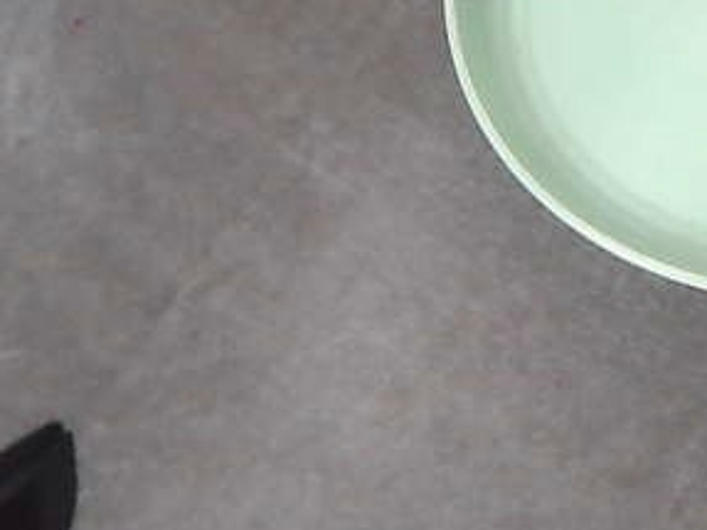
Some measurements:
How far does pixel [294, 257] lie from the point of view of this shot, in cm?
34.6 centimeters
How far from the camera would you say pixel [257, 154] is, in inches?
14.1 inches
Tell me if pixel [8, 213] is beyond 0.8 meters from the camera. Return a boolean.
False
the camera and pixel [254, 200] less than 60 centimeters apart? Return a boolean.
True
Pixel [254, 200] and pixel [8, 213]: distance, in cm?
9.0 centimeters
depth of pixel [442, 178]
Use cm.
33.8 centimeters
